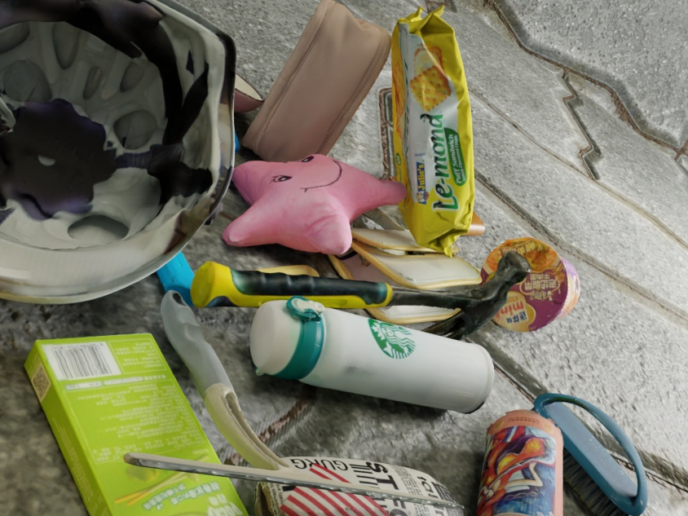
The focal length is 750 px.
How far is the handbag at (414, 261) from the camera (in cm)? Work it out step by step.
Edges: (351, 248), (456, 312)
Physical span across the view ≈ 13.6 cm
Apparent span = √((456 − 351)² + (312 − 248)²) = 123 px
Distance = focal length × physical span ÷ apparent span = 750 × 13.6 ÷ 123 = 82.9 cm
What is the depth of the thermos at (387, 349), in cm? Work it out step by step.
Edges: (250, 329), (493, 382)
Physical span across the view ≈ 21.2 cm
Apparent span = √((493 − 250)² + (382 − 329)²) = 249 px
Distance = focal length × physical span ÷ apparent span = 750 × 21.2 ÷ 249 = 63.9 cm
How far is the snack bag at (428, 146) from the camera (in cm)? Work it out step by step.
Edges: (430, 11), (438, 251)
Physical span across the view ≈ 25.8 cm
Apparent span = √((438 − 430)² + (251 − 11)²) = 240 px
Distance = focal length × physical span ÷ apparent span = 750 × 25.8 ÷ 240 = 80.6 cm
